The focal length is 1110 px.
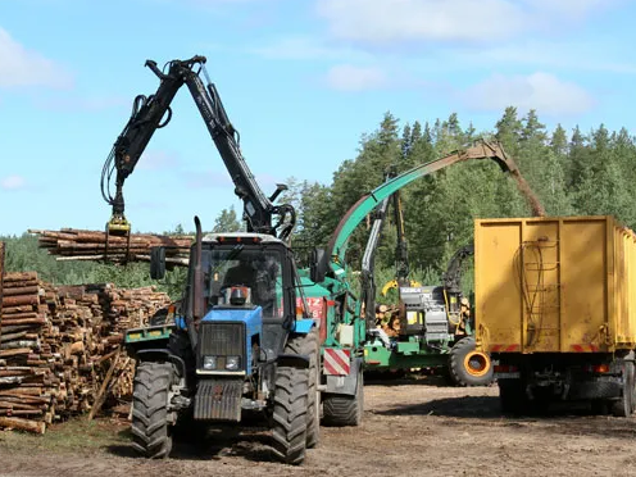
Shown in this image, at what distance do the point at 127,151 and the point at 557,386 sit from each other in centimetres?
842

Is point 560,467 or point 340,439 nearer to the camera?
point 560,467

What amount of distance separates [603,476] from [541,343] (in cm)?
591

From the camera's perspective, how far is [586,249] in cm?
1808

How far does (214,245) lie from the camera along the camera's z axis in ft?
47.7

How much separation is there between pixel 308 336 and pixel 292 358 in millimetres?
1017

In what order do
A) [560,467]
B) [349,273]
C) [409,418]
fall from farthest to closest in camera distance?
[349,273]
[409,418]
[560,467]

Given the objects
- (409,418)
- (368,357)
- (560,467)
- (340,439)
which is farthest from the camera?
(368,357)

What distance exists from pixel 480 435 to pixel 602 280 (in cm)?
338

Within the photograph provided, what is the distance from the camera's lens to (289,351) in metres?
13.7

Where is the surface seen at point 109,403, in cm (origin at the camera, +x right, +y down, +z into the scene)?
(-377, 298, 1993)

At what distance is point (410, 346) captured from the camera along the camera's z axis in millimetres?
26853

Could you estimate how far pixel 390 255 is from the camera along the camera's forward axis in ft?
262

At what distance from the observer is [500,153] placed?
26.2 meters

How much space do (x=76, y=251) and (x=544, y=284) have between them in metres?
7.76

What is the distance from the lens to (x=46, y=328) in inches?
616

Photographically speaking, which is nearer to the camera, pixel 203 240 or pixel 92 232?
pixel 203 240

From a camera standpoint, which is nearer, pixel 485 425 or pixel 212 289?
pixel 212 289

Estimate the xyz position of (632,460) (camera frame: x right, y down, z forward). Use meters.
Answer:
(3.84, 2.72, 13.70)

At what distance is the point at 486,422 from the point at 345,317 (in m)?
3.08

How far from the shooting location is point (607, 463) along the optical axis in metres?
13.4

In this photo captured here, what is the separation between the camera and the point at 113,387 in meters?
19.7

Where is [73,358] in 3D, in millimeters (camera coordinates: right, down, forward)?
(-3769, 1850, 16988)
